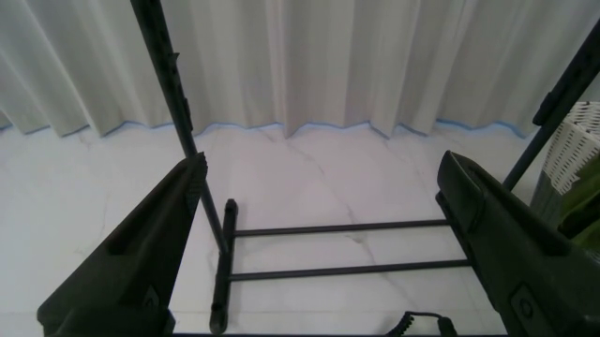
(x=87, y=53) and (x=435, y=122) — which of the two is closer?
(x=87, y=53)

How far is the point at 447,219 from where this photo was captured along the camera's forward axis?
0.97m

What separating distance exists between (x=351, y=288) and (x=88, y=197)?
0.94m

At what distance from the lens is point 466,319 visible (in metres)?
0.77

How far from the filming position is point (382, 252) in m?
0.91

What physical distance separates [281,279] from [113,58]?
3.391ft

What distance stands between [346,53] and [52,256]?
117.1 centimetres

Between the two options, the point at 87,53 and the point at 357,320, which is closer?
the point at 357,320

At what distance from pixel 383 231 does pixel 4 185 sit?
137.0 cm

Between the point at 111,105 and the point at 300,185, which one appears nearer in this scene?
the point at 300,185

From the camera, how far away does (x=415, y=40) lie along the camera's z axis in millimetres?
1077

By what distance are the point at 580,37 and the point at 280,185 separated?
1154mm

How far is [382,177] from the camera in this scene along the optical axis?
1147 mm

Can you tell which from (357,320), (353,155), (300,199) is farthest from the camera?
(353,155)

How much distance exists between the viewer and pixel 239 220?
1.00 m

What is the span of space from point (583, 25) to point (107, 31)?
1.64 meters

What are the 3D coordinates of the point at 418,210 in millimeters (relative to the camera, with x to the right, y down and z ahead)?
(408, 137, 1029)

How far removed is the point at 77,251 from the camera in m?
0.91

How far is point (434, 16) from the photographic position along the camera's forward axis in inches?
40.36

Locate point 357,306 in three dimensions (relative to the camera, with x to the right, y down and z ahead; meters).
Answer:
(0.155, 0.358, 0.792)

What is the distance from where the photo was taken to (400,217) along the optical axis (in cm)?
100.6

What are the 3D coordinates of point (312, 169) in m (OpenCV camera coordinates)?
(0.055, 0.000, 1.177)

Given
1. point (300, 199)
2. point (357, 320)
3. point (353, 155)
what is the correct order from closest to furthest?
point (357, 320) → point (300, 199) → point (353, 155)
